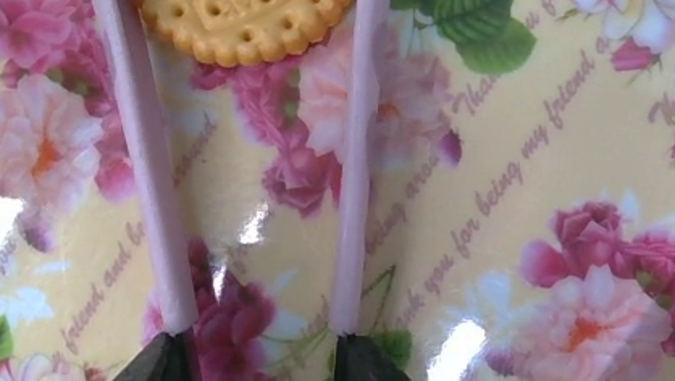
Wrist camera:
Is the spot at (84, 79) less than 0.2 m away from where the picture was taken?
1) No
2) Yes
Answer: 2)
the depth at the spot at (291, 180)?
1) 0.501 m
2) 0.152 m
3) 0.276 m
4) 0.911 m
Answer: 2)
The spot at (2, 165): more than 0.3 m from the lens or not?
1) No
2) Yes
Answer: 1)
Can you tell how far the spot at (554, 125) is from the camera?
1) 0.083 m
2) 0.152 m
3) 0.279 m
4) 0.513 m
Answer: 2)
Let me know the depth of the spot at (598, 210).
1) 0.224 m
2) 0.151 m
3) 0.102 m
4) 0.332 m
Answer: 2)
